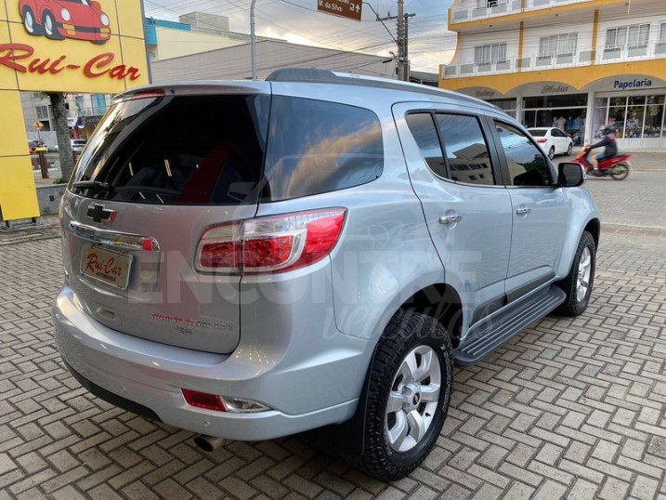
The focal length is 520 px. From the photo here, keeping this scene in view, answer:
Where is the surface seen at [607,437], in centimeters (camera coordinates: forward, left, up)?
(290, -152, -104)

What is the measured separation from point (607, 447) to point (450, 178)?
1677mm

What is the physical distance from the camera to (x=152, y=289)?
2170mm

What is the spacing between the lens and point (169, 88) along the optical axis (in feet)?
7.57

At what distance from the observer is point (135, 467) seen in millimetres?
2688

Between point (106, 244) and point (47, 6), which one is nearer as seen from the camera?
point (106, 244)

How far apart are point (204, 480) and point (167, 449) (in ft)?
1.24

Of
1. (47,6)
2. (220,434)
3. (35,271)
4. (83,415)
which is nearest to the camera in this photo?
(220,434)

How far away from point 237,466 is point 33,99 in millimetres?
37646

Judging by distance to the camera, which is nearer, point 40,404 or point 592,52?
point 40,404

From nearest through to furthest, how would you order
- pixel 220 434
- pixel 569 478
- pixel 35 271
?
pixel 220 434 < pixel 569 478 < pixel 35 271

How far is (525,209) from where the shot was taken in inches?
140

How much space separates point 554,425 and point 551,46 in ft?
108

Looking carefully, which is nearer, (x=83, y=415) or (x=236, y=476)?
(x=236, y=476)

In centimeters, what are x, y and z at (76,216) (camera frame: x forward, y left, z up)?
(252, 124, 16)

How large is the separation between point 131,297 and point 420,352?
137 cm

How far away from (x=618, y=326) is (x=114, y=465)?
13.4 ft

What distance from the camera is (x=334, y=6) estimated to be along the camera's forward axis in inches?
758

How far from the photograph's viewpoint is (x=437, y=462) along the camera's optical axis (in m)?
2.71

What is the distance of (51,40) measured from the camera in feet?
30.5

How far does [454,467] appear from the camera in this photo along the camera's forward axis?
2664mm

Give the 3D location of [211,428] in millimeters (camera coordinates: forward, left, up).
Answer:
(2031, 474, -696)

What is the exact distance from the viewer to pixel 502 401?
3316mm
